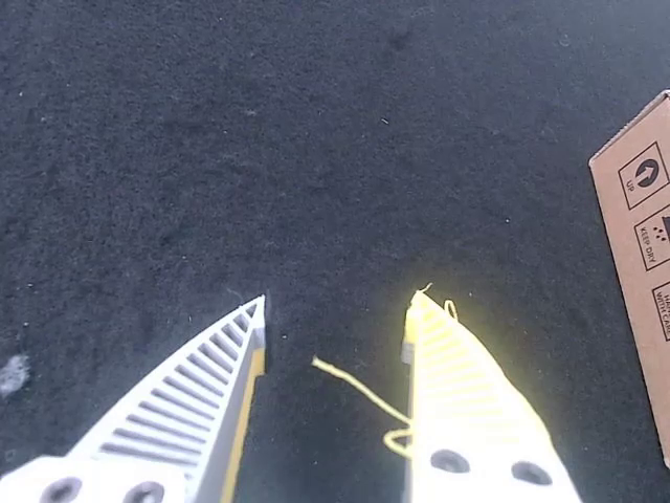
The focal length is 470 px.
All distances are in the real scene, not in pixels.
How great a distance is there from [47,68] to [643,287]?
0.28 meters

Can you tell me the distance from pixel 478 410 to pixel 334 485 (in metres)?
0.09

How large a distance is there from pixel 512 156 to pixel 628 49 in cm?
14.8

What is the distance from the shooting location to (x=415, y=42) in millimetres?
269

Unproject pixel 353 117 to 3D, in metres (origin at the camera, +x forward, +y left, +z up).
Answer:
(0.234, -0.015, 0.062)

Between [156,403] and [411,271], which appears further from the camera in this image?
[411,271]

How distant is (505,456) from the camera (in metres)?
0.08

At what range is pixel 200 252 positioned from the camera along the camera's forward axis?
18.7 cm

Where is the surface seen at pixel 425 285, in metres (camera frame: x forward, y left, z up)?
(0.199, -0.043, -0.017)

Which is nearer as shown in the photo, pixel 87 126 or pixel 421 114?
pixel 87 126

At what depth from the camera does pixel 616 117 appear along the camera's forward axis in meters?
0.27

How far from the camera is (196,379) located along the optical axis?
0.315 feet

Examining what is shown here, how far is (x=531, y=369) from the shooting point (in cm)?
19.2

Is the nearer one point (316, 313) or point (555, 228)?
point (316, 313)

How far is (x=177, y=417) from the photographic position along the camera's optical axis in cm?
8.5

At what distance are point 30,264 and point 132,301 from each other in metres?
0.04

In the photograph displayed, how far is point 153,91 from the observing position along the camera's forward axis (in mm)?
217
